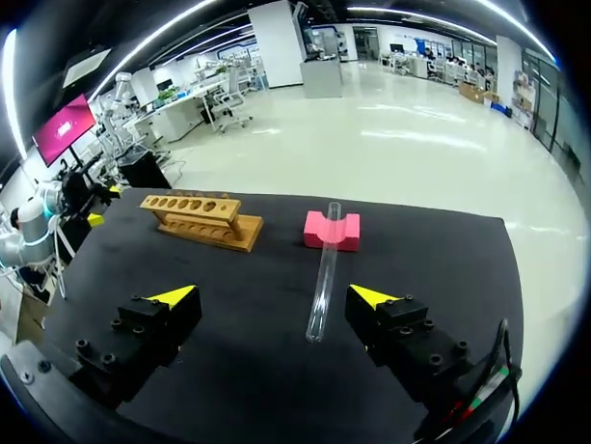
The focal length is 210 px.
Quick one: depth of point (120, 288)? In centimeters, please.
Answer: 29 cm
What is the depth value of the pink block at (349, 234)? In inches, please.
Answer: 11 in
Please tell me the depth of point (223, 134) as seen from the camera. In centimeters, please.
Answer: 275 cm
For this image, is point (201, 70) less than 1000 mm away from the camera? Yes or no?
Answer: no
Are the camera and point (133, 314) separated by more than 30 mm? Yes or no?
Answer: yes
